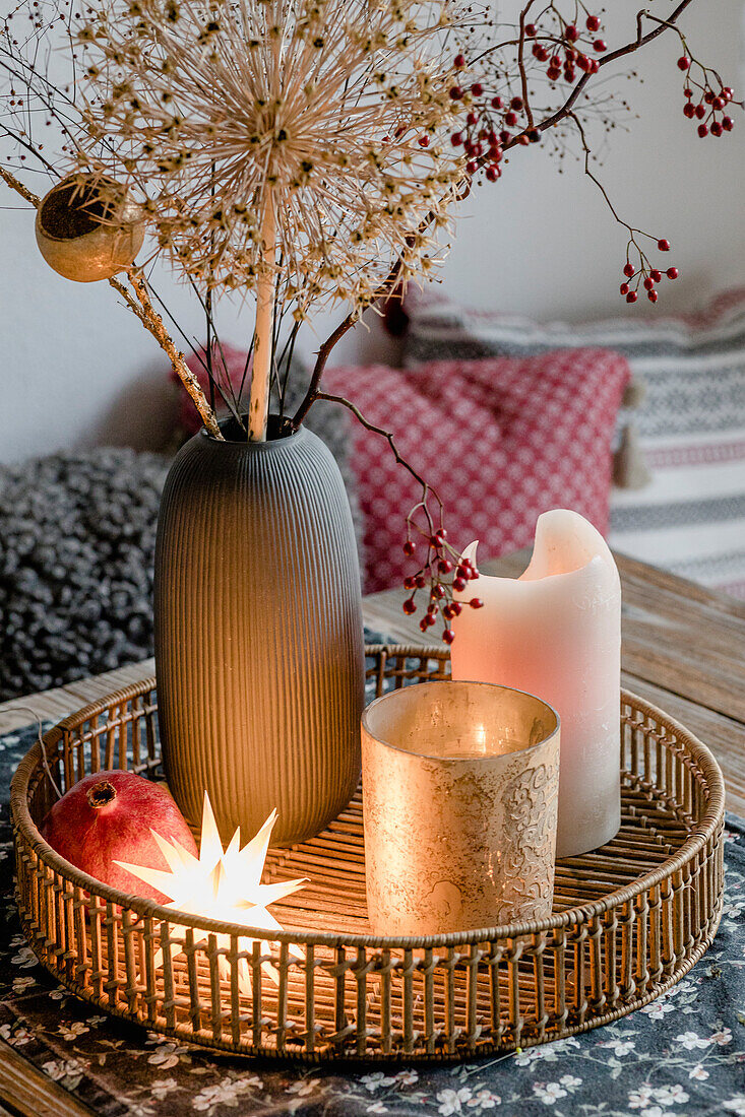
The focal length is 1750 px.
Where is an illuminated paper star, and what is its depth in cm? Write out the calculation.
Position in the image: (222, 883)
Edge pixels: (152, 830), (300, 956)
Size in pixels = √((300 - 152)² + (956 - 830)²) = 194 px
Actual size ≈ 10.8 cm
Distance = focal length × actual size / size in pixels = 1750 × 10.8 / 194 = 97.4 cm
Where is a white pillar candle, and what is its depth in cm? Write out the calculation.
Position in the image: (558, 662)
Edge pixels: (538, 522), (596, 847)
Size in pixels = √((596 - 538)² + (847 - 522)²) = 330 px
Actual size ≈ 19.9 cm
Distance = focal length × actual size / size in pixels = 1750 × 19.9 / 330 = 105.5 cm
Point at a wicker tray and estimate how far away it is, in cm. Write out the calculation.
Position in the image: (342, 959)
Edge pixels: (22, 919), (716, 908)
Size in pixels = √((716 - 22)² + (919 - 908)²) = 694 px
Actual size ≈ 38.2 cm
Distance = focal length × actual size / size in pixels = 1750 × 38.2 / 694 = 96.3 cm
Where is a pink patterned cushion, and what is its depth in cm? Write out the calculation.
Position in the image: (482, 447)
Edge pixels: (357, 478), (616, 411)
Size in pixels = √((616 - 357)² + (478 - 411)²) = 268 px
Actual size ≈ 31.7 cm
Distance = focal length × actual size / size in pixels = 1750 × 31.7 / 268 = 207.0 cm
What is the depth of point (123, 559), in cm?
173.2
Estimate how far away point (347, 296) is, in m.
0.94
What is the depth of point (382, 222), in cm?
93.3
